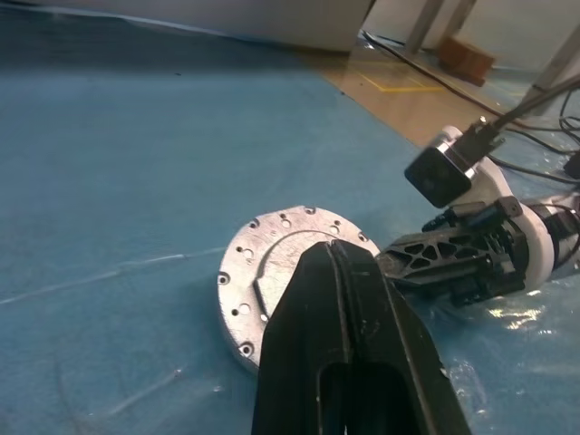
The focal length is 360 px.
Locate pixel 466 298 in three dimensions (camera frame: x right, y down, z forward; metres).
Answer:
(0.110, 0.050, 0.222)

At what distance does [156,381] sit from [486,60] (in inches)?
42.23

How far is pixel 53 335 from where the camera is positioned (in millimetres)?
166

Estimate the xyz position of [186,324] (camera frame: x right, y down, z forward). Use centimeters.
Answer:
(-5.5, 5.6, 18.9)

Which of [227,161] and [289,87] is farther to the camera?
[289,87]

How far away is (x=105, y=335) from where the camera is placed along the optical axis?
17.3 cm

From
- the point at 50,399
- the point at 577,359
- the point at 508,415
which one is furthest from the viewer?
the point at 577,359

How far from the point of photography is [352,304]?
0.068 m

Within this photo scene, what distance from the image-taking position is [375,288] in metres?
0.071

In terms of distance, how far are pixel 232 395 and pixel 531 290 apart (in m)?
0.184

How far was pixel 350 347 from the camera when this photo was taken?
0.199ft

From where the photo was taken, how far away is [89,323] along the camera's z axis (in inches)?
6.90

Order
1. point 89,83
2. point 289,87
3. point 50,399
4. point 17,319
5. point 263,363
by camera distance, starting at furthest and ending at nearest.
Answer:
point 289,87, point 89,83, point 17,319, point 50,399, point 263,363

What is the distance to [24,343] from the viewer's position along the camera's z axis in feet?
0.525

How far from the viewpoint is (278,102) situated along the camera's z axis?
45.3cm

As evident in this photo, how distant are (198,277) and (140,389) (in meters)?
0.070

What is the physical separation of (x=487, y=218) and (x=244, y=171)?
19.3 cm

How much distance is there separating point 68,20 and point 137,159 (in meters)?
0.345

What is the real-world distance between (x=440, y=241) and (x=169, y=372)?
0.531 ft

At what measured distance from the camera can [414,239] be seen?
209mm

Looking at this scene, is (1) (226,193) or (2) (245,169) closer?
(1) (226,193)

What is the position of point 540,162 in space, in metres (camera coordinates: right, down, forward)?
(0.378, -0.086, 0.531)

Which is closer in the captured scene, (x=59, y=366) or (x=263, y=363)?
(x=263, y=363)
